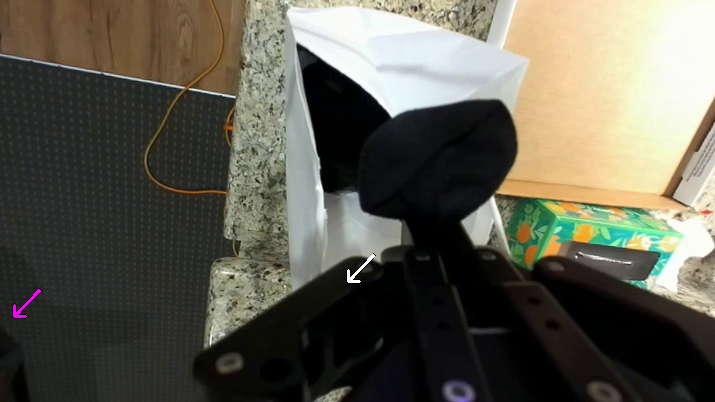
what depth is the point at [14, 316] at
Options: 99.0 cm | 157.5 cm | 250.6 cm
157.5 cm

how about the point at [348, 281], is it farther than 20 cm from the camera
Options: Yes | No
No

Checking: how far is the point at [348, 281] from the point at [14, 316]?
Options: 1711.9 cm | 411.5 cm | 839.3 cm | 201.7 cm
201.7 cm

